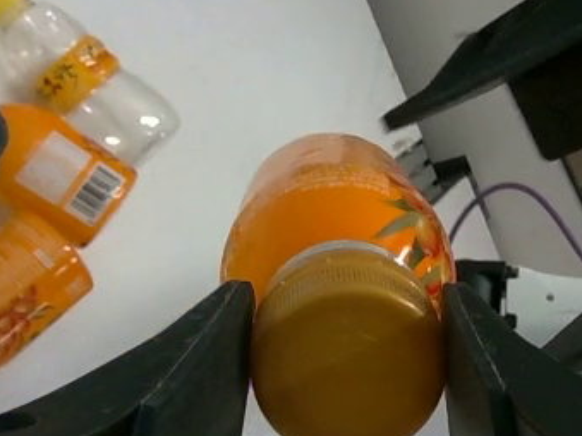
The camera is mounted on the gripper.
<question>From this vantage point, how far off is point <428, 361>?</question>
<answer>4.9 inches</answer>
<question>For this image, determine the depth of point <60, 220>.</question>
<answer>16.3 inches</answer>
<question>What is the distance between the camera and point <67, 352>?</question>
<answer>18.0 inches</answer>
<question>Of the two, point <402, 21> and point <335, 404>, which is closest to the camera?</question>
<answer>Point <335, 404></answer>
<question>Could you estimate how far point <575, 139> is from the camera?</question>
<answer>9.6 inches</answer>
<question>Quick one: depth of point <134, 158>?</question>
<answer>18.8 inches</answer>
